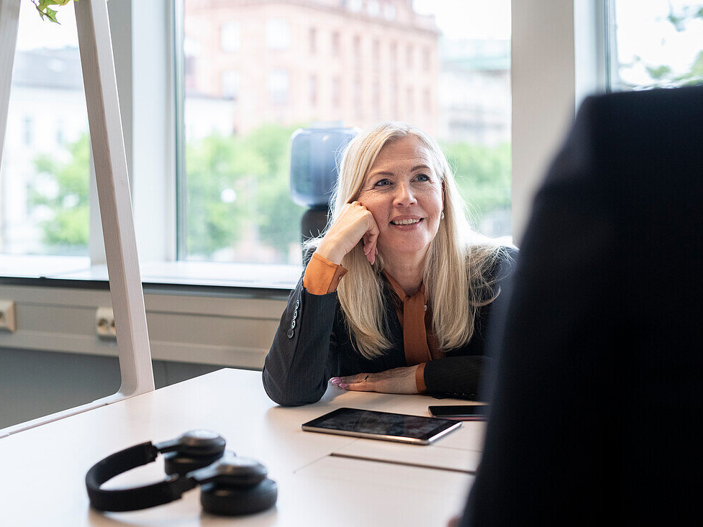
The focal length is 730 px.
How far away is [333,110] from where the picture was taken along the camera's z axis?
2574 mm

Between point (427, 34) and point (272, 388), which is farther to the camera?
point (427, 34)

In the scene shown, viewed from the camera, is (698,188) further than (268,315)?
No

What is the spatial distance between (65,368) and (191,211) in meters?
0.75

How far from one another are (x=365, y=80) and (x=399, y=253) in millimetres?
1001

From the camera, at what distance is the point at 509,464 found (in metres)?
0.40

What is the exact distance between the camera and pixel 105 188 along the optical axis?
1443 mm

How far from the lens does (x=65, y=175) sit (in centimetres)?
293

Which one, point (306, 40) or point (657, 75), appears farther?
point (306, 40)

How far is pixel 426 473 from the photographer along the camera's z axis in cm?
97

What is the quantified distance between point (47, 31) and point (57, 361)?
53.3 inches

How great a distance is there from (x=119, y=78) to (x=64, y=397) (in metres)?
1.19

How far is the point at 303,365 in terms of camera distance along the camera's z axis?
142cm

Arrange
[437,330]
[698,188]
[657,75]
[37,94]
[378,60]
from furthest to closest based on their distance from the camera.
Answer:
1. [37,94]
2. [378,60]
3. [657,75]
4. [437,330]
5. [698,188]

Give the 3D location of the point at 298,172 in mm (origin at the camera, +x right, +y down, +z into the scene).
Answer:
(-160, -276, 2211)

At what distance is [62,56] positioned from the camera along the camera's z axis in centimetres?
296

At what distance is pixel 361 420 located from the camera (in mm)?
1227

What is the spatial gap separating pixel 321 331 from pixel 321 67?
1369mm

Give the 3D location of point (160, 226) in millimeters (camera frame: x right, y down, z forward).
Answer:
(-747, -146, 2826)

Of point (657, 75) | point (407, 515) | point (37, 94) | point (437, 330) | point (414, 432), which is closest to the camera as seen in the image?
point (407, 515)

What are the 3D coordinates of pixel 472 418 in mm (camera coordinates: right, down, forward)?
(208, 266, 1253)

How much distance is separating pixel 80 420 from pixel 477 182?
4.84ft

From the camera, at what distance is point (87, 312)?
2.46m
